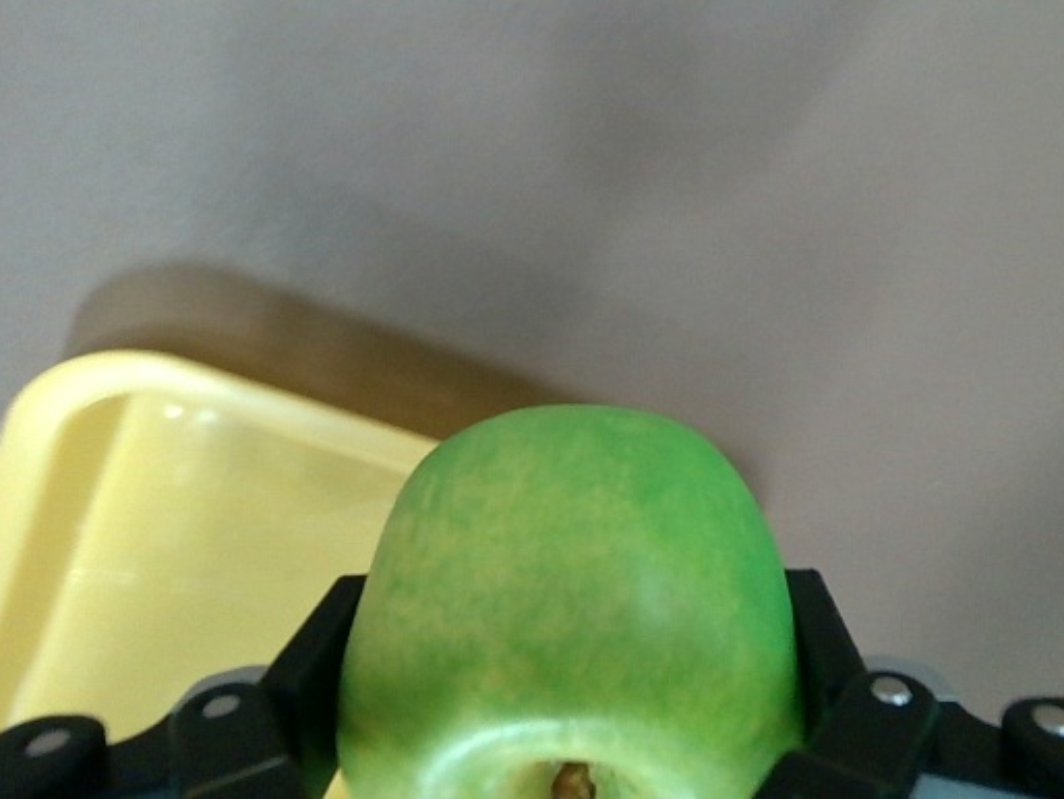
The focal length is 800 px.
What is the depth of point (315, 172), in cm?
24.3
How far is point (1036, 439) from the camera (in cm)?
35.9
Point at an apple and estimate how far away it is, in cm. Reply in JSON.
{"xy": [574, 624], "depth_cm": 11.4}
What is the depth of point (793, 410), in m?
0.323
